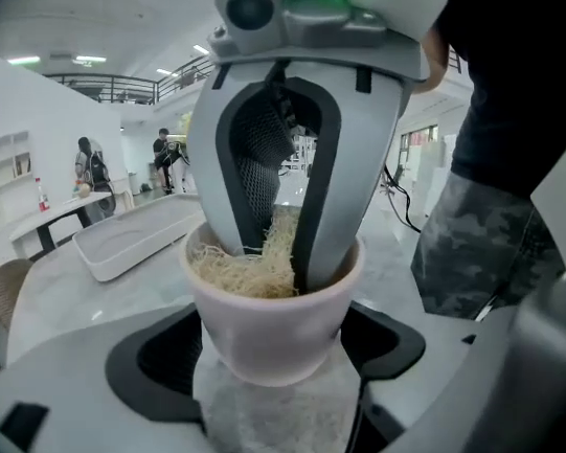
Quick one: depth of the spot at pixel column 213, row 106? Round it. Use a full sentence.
The spot at pixel column 213, row 106 has a depth from the camera of 7 cm.
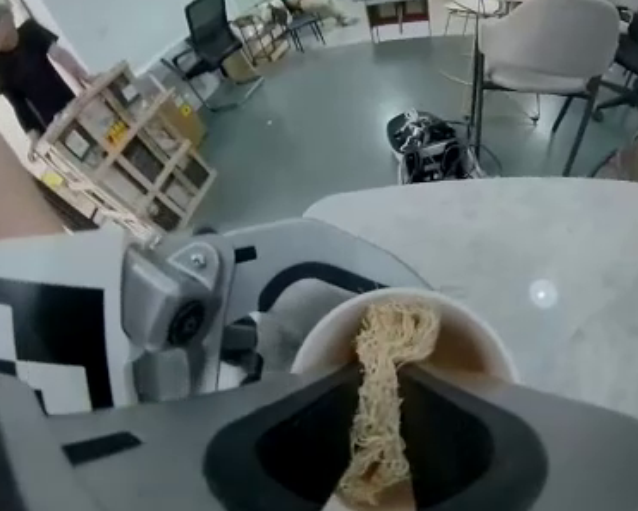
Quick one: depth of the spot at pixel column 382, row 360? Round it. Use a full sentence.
The spot at pixel column 382, row 360 has a depth from the camera of 10 cm.
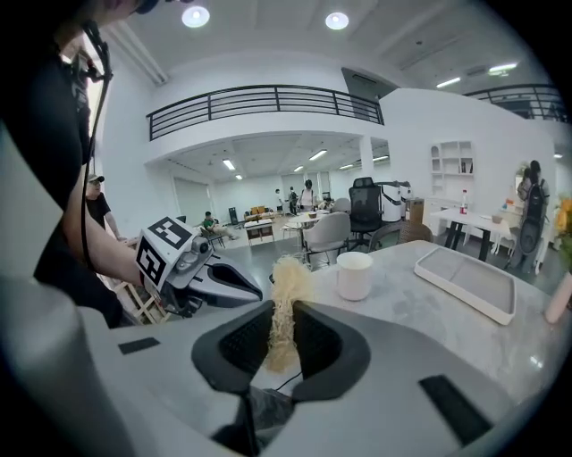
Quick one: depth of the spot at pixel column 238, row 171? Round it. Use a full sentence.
The spot at pixel column 238, row 171 has a depth from the camera of 468 cm.
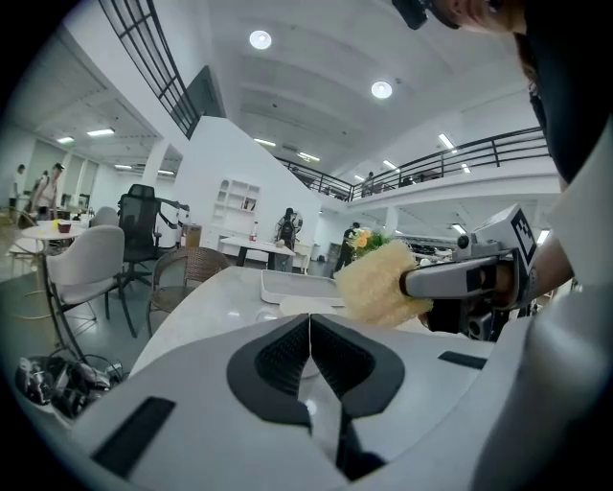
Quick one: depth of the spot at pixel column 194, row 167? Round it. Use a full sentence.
The spot at pixel column 194, row 167 has a depth from the camera of 262 cm.
